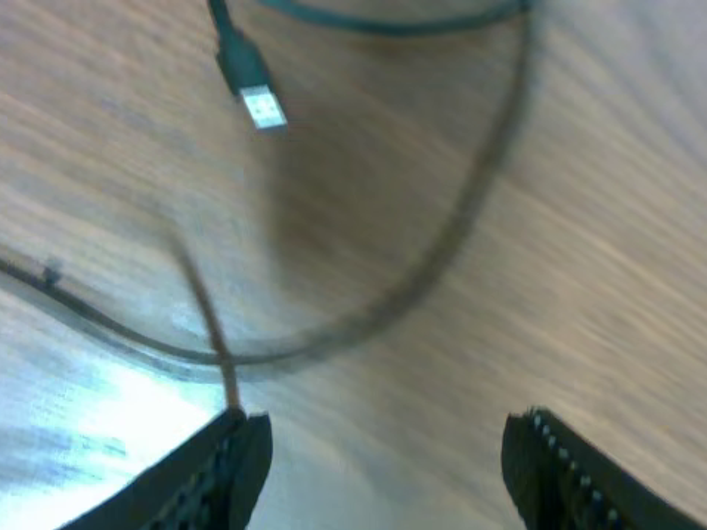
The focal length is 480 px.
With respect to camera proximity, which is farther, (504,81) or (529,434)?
(504,81)

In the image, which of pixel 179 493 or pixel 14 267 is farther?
pixel 14 267

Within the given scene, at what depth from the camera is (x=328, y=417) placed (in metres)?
0.194

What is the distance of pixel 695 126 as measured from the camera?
0.216 meters

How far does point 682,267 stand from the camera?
0.220 meters

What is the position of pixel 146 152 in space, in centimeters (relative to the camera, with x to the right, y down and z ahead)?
(-7.3, -4.0, 17.6)

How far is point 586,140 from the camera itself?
206 millimetres

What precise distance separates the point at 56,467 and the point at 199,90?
14.5cm

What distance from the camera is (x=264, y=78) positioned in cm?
17.8

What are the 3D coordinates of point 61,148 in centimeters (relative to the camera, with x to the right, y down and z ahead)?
(-10.0, -4.0, 17.1)

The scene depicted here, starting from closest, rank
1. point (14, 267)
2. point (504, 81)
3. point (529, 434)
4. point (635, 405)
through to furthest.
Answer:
point (529, 434), point (14, 267), point (504, 81), point (635, 405)

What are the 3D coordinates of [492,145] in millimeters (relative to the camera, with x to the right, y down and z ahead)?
(59, -50, 198)

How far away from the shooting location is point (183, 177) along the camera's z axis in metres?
0.179

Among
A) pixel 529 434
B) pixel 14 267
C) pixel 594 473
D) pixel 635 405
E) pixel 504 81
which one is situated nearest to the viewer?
pixel 594 473

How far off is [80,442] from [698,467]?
28.3cm

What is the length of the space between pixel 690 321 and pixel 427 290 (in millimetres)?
139

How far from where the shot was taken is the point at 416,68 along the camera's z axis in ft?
0.625

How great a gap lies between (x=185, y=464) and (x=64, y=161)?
5.56 inches

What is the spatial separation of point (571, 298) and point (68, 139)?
20.9 cm

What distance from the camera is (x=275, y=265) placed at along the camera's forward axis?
18.6 centimetres

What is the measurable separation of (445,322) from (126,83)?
0.491 feet

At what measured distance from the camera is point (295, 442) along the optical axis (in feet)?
0.632

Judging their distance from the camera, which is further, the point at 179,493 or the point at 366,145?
the point at 366,145
